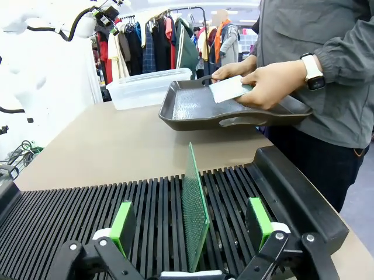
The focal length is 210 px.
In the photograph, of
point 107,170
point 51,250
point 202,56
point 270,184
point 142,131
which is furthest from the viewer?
point 202,56

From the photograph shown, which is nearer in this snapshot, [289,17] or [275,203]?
[275,203]

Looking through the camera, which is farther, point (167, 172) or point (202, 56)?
point (202, 56)

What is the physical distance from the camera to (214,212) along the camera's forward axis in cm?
23.2

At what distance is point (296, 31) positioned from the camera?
0.362 metres

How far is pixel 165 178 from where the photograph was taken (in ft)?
0.991

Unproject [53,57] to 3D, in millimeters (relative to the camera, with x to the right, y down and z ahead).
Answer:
(-1274, -831, 1588)

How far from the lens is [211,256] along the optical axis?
179mm

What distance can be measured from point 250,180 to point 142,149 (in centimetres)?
25.1

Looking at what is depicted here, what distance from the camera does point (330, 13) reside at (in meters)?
0.284

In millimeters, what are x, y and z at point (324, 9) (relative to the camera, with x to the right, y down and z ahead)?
(271, -268, 288)

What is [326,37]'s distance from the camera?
12.21 inches

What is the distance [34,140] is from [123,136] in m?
0.603

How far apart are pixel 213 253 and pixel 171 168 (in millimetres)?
197

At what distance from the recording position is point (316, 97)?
383 mm

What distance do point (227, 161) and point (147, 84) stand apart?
48.4 centimetres

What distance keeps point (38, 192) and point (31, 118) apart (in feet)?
2.273

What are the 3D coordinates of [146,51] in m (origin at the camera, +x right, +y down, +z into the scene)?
(-0.378, -0.856, 1.762)

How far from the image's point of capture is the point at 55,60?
5.248 ft

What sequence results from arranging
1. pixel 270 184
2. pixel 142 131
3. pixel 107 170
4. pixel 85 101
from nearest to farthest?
pixel 270 184, pixel 107 170, pixel 142 131, pixel 85 101

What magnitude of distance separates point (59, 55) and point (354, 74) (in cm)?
211.8

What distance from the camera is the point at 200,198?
152 mm

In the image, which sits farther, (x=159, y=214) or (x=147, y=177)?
(x=147, y=177)
